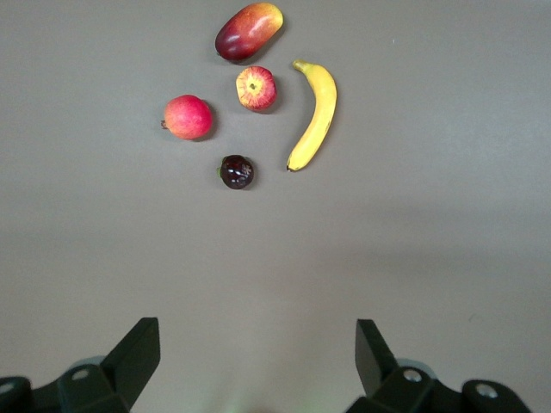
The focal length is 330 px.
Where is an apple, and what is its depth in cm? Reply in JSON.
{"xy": [256, 92], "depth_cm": 54.1}
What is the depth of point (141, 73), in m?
0.613
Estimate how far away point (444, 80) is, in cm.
57.3
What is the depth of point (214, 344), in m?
0.687
